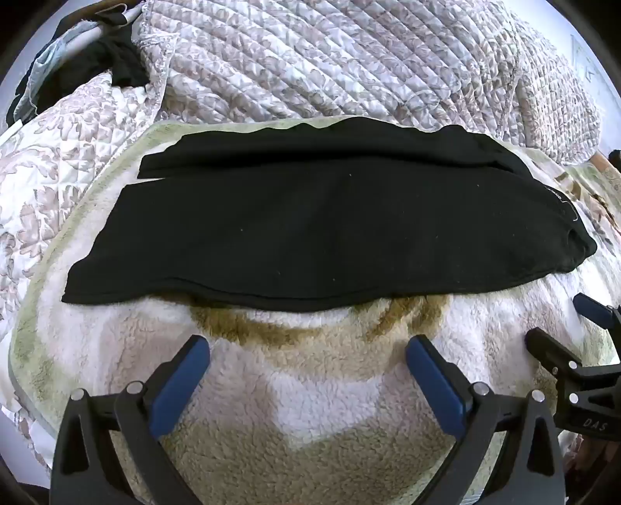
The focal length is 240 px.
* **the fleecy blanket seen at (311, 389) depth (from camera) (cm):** 9.5
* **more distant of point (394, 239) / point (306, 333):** point (394, 239)
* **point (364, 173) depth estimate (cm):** 19.4
